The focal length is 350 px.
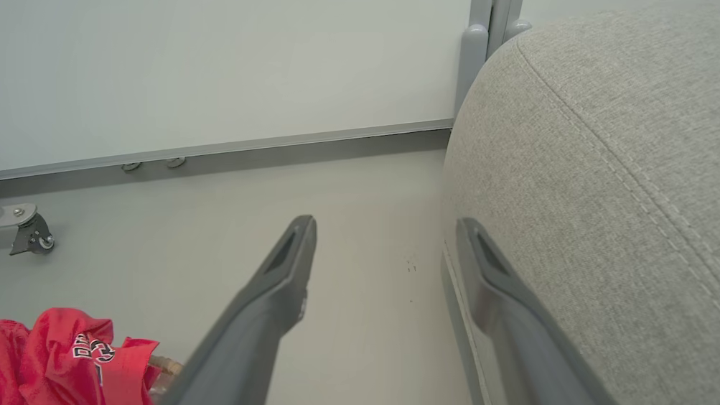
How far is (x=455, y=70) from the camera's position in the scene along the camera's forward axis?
22.34 inches

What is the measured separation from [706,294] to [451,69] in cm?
51.2

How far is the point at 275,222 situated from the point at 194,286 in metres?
0.15

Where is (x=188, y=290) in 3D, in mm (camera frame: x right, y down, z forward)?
(-251, 129, 525)

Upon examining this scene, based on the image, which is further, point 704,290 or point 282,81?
point 282,81

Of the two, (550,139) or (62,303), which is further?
(62,303)

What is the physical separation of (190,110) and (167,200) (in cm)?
18.3

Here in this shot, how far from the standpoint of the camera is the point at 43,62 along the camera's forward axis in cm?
51.6

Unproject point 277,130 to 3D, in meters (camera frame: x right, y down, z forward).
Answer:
(-0.145, -0.128, 0.626)

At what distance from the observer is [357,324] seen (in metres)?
0.46

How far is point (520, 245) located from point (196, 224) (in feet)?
1.81

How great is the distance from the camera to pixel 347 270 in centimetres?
51.8

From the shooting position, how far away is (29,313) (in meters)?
0.52

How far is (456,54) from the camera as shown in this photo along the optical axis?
0.55 m

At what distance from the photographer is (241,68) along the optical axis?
21.45 inches

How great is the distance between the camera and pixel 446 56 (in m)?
0.55

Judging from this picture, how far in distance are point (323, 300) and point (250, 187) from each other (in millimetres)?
283

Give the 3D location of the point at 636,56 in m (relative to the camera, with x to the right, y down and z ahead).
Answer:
(0.161, -0.085, 0.194)

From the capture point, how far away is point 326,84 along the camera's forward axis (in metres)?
0.57

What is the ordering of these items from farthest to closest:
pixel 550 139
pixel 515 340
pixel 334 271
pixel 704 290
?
pixel 334 271 → pixel 550 139 → pixel 704 290 → pixel 515 340

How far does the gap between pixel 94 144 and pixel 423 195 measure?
22.93 inches

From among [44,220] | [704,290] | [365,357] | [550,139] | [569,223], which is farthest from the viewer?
[44,220]

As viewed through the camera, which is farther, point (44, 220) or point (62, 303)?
point (44, 220)
